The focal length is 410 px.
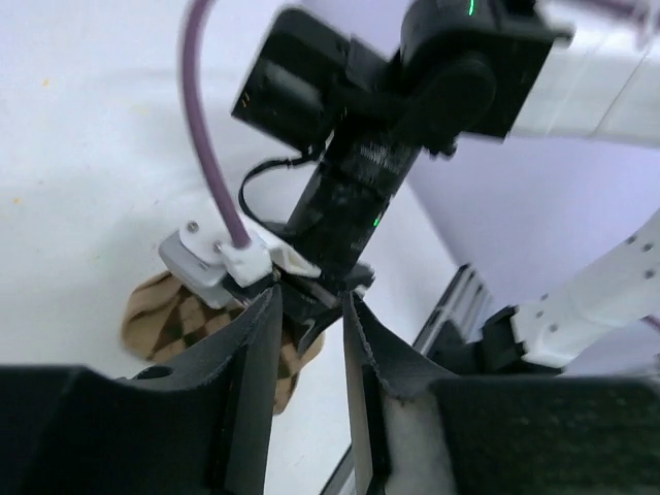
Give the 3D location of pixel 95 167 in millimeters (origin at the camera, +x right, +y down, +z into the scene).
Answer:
(-182, -64, 312)

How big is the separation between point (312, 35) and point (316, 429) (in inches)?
12.45

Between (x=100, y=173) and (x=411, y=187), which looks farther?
(x=411, y=187)

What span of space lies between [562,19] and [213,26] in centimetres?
42.4

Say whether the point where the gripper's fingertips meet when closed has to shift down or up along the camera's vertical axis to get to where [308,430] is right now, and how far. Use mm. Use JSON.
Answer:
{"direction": "down", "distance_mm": 144}

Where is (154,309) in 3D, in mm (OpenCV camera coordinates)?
(-124, 42, 286)

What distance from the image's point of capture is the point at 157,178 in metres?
0.350

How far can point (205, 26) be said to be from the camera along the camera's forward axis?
1.587 ft

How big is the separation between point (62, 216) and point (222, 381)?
0.274 meters

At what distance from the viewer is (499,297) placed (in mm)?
768

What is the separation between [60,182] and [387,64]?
24.3 cm

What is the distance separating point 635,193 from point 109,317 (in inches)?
27.67

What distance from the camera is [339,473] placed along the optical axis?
0.365 metres

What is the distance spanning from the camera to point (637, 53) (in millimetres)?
198

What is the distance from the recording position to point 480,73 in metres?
0.188

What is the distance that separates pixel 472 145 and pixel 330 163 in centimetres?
50.2

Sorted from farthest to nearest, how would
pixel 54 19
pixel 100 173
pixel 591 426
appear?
1. pixel 54 19
2. pixel 100 173
3. pixel 591 426

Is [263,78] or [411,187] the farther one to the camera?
[411,187]

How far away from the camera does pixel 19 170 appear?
0.893 ft

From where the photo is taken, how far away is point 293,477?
12.97 inches

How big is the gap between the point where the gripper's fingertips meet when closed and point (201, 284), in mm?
70

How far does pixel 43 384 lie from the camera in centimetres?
3.3

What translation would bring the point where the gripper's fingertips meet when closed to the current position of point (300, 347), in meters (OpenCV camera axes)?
(-0.016, 0.059, 0.170)

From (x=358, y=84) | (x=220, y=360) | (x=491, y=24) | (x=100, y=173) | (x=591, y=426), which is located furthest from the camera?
(x=100, y=173)

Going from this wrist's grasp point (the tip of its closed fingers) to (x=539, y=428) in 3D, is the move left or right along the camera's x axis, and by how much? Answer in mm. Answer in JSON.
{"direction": "right", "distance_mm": 22}

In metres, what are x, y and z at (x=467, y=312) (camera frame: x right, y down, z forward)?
(0.238, 0.107, 0.688)

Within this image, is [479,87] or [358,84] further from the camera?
[358,84]
